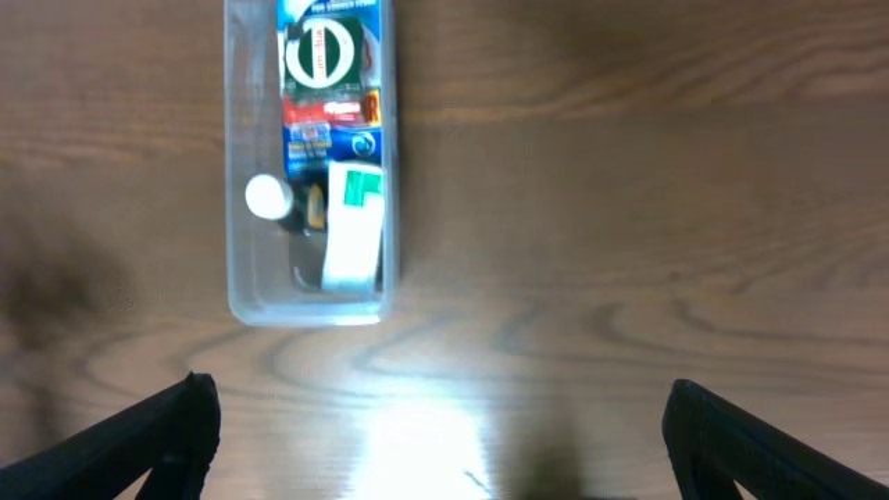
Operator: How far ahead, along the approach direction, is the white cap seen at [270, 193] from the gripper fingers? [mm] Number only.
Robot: 251
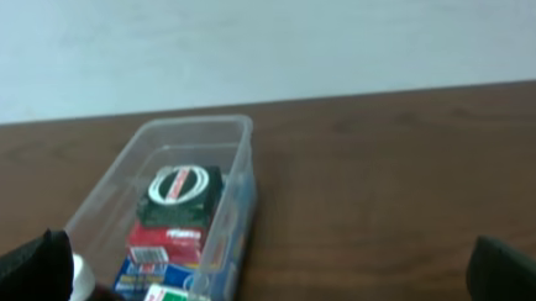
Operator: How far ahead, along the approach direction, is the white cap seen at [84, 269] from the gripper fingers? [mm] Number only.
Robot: 126
